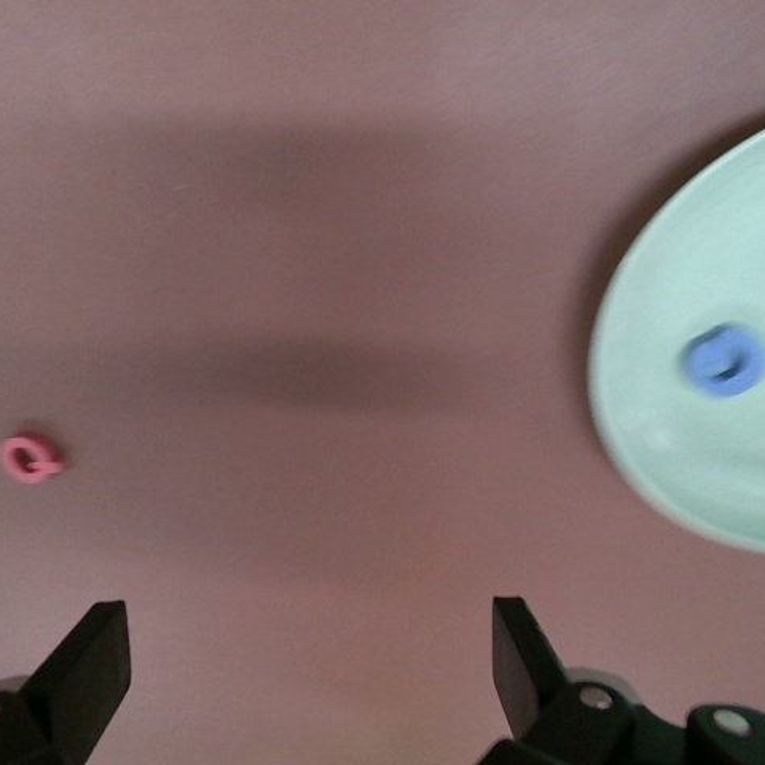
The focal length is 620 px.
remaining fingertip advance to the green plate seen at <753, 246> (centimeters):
10.4
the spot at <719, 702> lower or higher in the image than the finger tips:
lower
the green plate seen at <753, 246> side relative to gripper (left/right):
right
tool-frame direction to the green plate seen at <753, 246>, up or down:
up
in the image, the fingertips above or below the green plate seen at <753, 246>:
below
